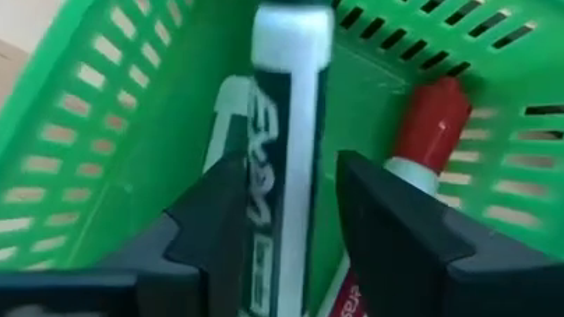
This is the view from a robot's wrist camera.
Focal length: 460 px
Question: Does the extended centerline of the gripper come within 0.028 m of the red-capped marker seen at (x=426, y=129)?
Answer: nope

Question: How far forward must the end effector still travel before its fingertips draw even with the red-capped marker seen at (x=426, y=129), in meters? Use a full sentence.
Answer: The forward offset of the red-capped marker seen at (x=426, y=129) from the gripper's fingertips along the tool axis is 0.023 m.

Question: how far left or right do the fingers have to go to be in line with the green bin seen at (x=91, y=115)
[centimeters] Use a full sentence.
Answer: The TCP must translate sideways to align with the green bin seen at (x=91, y=115), by 4.8 cm to the left.

